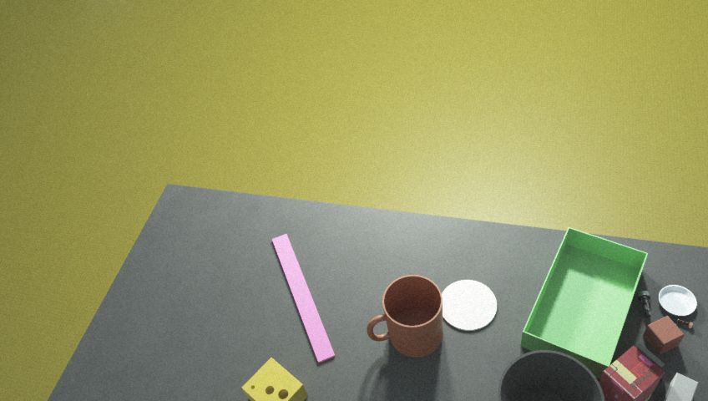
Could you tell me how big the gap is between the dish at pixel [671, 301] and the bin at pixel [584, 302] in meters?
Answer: 0.036 m
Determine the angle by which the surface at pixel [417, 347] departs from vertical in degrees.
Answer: 1°
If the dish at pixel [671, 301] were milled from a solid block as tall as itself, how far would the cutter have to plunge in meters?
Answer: 0.007 m
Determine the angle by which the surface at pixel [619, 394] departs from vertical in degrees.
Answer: 0°
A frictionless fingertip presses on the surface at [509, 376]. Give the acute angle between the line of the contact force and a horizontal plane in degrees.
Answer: 23°
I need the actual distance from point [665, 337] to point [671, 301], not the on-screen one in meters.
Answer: 0.096 m
